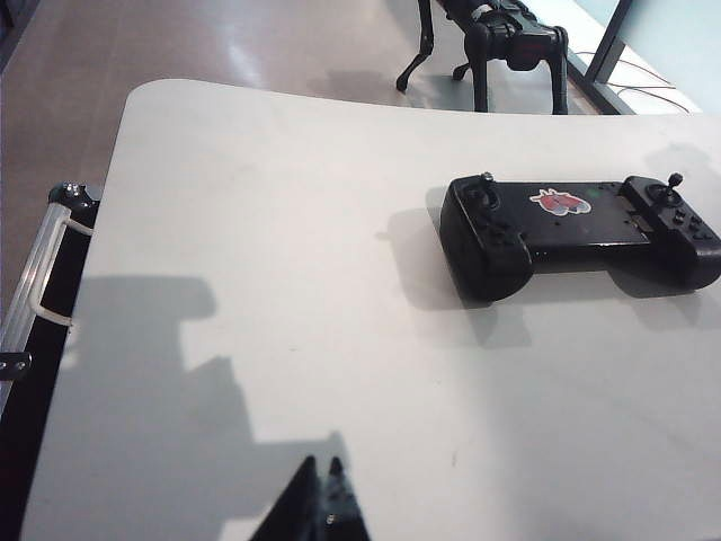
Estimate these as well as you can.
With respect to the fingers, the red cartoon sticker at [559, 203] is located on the right.
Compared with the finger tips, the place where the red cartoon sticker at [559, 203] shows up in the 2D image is higher.
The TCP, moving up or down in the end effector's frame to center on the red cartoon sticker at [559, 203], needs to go 0.074m down.
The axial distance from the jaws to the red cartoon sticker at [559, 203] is 0.329m.
